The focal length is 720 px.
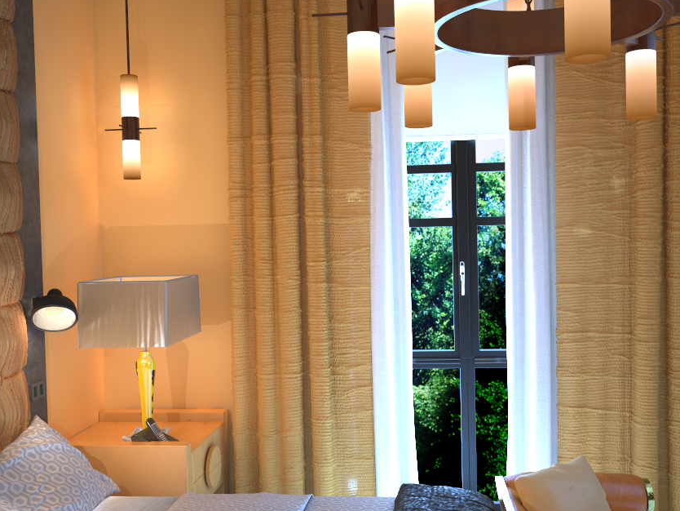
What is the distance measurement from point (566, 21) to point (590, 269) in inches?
93.8

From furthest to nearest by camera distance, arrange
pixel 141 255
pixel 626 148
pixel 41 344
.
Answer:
pixel 141 255 > pixel 626 148 > pixel 41 344

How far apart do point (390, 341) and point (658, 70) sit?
1862mm

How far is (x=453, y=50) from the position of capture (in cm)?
209

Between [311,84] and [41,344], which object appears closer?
[41,344]

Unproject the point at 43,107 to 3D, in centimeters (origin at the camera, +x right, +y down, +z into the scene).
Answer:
(-140, -70, 346)

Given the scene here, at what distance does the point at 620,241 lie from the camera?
11.7 feet

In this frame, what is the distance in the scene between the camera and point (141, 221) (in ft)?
13.1

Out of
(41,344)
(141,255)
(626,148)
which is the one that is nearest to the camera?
(41,344)

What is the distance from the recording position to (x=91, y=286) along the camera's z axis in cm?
331

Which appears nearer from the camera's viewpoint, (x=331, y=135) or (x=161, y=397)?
(x=331, y=135)

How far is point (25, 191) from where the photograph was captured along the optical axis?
319 centimetres

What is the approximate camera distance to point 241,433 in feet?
12.3

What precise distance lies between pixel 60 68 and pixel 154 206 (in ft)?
2.75

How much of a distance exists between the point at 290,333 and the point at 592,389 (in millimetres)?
1546

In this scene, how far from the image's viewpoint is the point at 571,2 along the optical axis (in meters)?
1.38

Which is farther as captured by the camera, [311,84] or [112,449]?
[311,84]

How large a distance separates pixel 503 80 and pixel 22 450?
295cm

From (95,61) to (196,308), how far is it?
1.49 m

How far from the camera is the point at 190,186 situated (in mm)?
3947

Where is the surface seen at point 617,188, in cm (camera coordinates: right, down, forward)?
(138, -33, 355)

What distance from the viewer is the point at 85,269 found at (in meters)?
3.84

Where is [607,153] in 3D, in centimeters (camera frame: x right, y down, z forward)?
(132, -51, 354)
